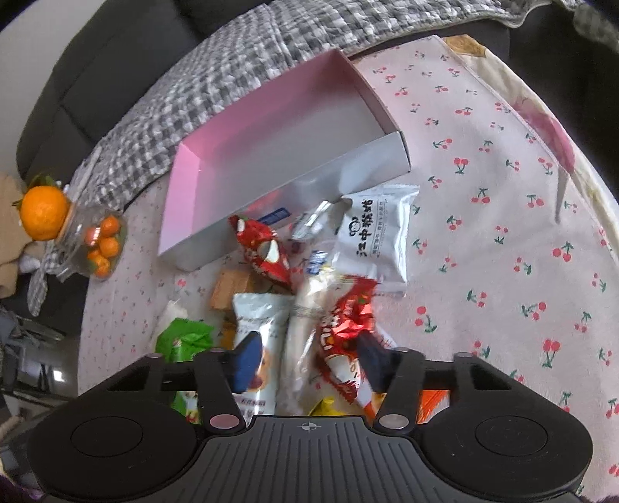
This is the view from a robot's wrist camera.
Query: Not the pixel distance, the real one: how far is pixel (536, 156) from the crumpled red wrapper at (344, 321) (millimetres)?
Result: ~200 mm
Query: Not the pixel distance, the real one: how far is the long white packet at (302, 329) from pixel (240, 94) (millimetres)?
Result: ~329 mm
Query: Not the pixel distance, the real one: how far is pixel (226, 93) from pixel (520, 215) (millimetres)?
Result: ~381 mm
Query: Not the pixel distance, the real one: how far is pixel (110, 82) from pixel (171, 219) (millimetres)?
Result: ~821 mm
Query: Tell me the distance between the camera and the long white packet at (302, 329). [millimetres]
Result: ~183 mm
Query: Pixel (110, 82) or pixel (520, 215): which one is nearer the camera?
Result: Pixel (520, 215)
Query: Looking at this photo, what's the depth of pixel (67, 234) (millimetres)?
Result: ~352 mm
